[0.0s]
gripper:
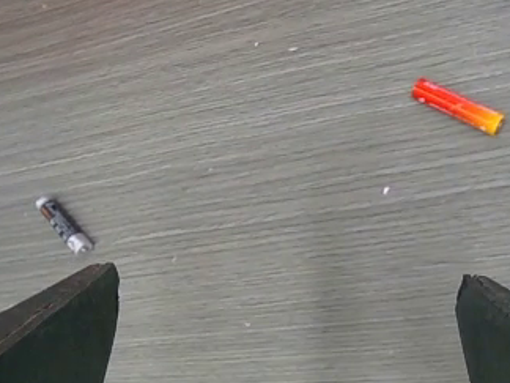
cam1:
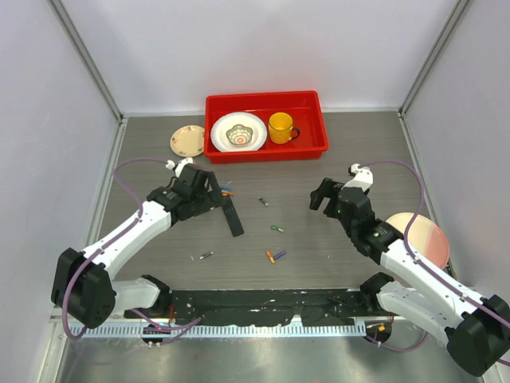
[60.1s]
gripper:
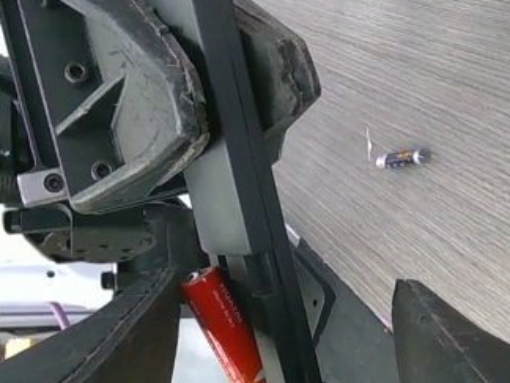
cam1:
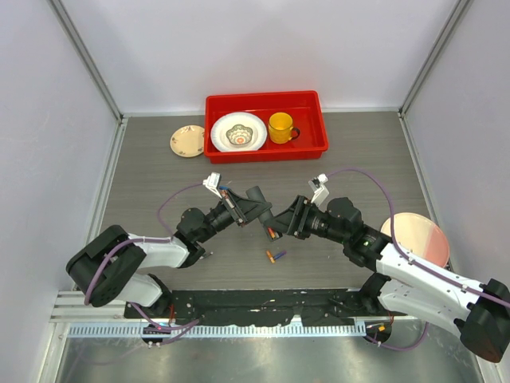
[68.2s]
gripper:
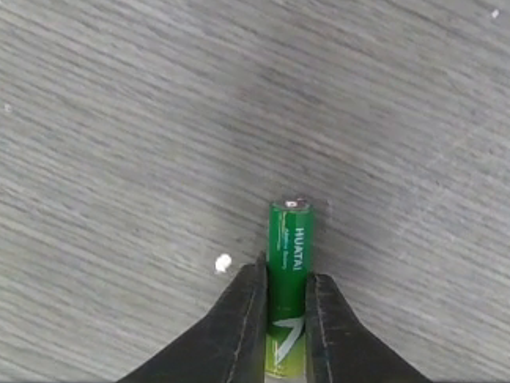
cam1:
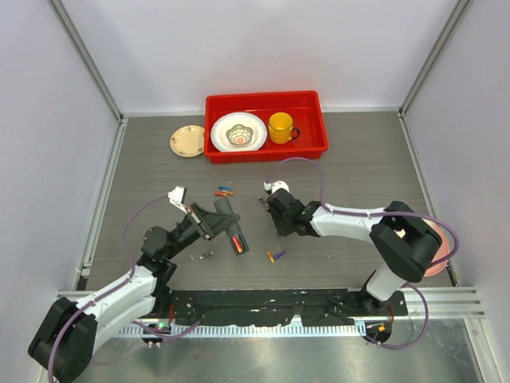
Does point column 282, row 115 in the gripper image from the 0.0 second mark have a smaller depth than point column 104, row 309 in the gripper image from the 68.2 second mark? No.
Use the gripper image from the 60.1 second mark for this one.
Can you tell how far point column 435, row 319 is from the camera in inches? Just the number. 4.2
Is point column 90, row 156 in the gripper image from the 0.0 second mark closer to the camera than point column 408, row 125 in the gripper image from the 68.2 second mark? No.
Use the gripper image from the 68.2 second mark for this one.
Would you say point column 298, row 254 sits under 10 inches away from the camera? Yes.
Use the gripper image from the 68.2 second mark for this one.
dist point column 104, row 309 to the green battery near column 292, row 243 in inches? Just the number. 2.1
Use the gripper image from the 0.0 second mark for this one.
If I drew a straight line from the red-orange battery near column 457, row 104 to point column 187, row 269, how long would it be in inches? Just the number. 6.0
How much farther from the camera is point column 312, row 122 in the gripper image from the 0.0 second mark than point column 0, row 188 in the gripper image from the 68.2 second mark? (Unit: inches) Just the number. 6.0
